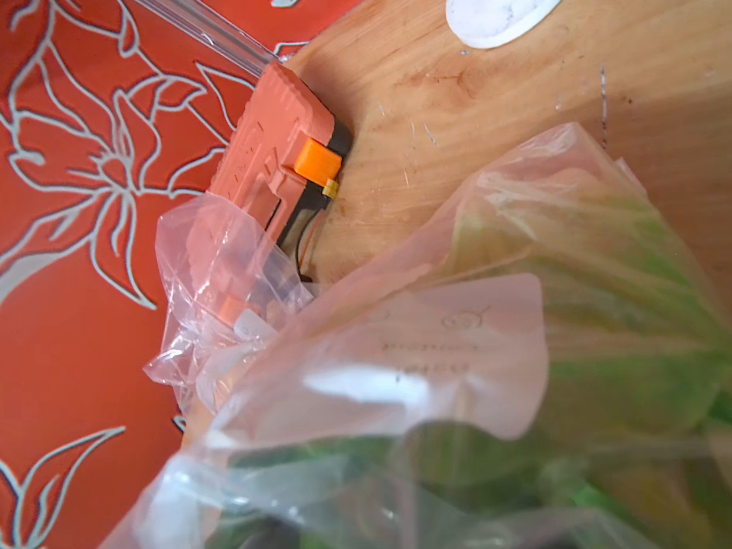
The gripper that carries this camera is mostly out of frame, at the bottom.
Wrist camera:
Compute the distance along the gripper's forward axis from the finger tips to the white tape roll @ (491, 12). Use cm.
About 28.8 cm
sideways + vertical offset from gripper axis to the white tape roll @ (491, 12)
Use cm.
Right by 5.7 cm / up by 12.9 cm
